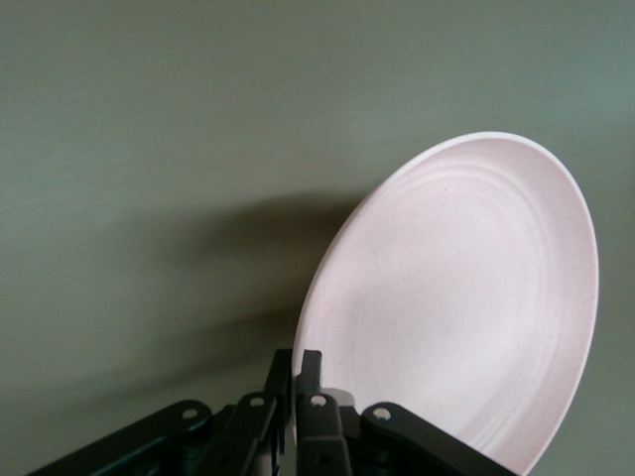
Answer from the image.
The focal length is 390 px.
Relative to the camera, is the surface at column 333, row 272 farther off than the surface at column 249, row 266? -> no
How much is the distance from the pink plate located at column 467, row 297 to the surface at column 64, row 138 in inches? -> 8.6in
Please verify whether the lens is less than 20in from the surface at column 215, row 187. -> yes
